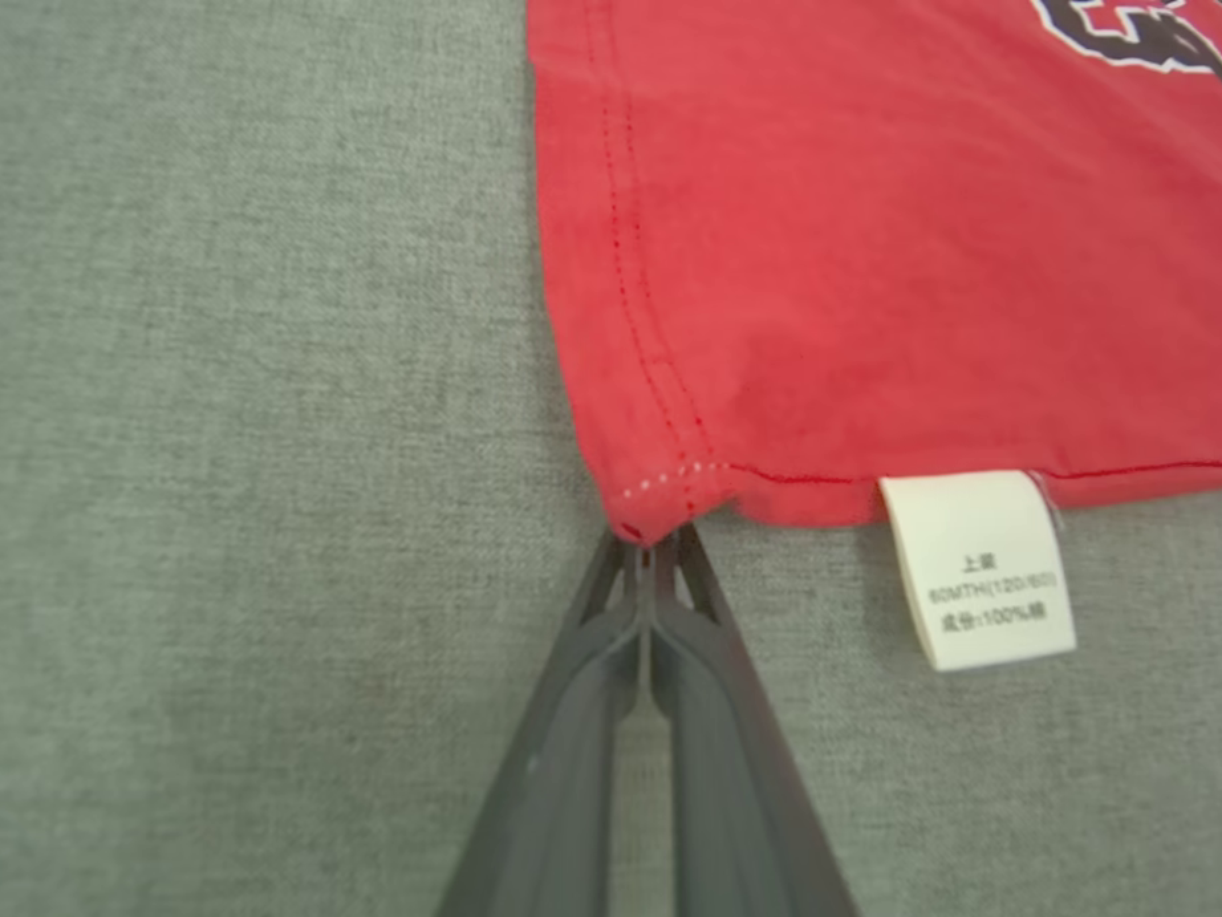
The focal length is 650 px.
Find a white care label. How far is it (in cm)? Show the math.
Location: (973, 519)
Edge pixels: (960, 474), (1002, 661)
Size in the image = √((1002 − 960)² + (661 − 474)²) = 192 px
Real size ≈ 2.9 cm
Distance from the camera = focal length × real size / size in the image = 650 × 2.9 / 192 = 9.8 cm
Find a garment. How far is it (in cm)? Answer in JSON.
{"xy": [1060, 240], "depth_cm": 13.8}
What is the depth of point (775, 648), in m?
0.099
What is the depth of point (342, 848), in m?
0.083
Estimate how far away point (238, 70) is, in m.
0.111
